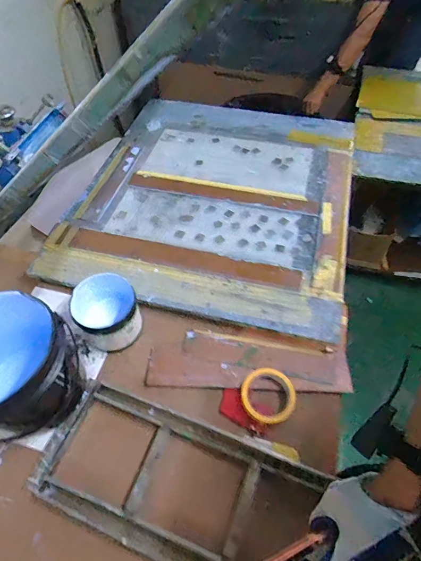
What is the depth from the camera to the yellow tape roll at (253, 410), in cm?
64.5
